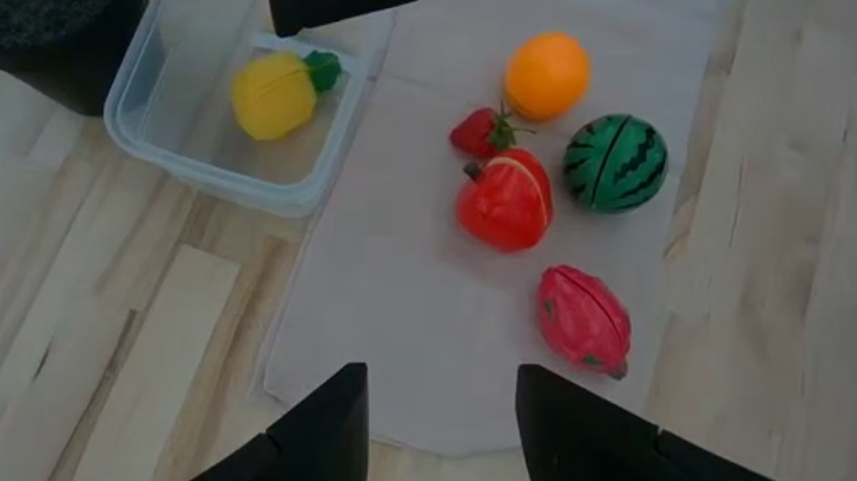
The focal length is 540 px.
**Question:** If this image had been mistakenly mirrored left-to-right, on which side of the small strawberry near [480, 132] would the watermelon appear, right or left?
(A) right
(B) left
**Answer:** B

**Question:** Suppose a toss meant for the watermelon hit the small strawberry near [480, 132] instead. Did it go wide to the left or right of the target, as seen by the camera?
(A) left
(B) right
**Answer:** A

**Question:** If I crop the image to keep only what lies right of the gripper, will the red fruit near [508, 201] still be in the crop?
(A) no
(B) yes
**Answer:** B

**Question:** Do you agree or disagree: the gripper isn't to the left of the pink dragon fruit near [585, 318] in the wrist camera image.
(A) agree
(B) disagree
**Answer:** B

